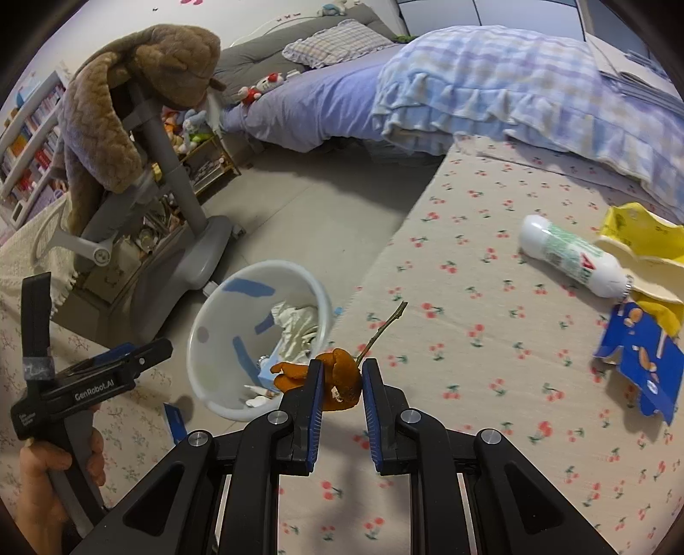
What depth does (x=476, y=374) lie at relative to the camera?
0.16m

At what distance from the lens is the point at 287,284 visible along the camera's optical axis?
324 millimetres

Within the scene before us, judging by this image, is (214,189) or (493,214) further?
(214,189)

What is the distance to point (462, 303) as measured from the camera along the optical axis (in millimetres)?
194

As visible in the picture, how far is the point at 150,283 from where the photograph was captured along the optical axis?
0.87m

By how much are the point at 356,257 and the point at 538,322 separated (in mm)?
558

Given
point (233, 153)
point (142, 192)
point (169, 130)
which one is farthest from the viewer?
point (233, 153)

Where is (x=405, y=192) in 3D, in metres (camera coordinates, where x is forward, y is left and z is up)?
(0.770, -0.194, 0.342)

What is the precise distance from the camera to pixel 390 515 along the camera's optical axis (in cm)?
12.8

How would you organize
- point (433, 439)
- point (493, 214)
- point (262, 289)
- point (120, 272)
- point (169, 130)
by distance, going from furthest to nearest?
point (120, 272), point (169, 130), point (262, 289), point (493, 214), point (433, 439)

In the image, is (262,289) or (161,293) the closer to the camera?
(262,289)

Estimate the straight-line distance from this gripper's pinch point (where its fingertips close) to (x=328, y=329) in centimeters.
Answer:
10.7

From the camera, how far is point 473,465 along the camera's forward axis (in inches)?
2.41

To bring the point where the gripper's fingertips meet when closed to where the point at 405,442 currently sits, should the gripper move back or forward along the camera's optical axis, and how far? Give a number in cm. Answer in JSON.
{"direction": "back", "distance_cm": 6.0}

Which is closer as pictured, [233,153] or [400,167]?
[400,167]

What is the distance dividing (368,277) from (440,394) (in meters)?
0.12

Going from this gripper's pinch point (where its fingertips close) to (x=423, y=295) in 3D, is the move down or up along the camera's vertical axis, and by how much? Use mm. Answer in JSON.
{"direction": "up", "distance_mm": 41}

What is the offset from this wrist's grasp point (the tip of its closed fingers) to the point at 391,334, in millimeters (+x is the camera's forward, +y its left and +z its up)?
(73, -36, 10)

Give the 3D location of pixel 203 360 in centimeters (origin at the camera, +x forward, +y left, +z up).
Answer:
(28.5, 17.3, -7.4)

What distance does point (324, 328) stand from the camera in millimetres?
235

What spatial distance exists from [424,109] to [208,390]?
516mm

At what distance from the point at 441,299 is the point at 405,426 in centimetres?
14.9

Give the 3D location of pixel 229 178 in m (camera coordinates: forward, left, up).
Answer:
(1.454, 0.739, 0.791)

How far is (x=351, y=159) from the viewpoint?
3.304ft

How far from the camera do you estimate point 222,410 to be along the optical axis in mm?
221

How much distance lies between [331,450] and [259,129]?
129.1 cm

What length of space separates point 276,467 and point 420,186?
2.815 ft
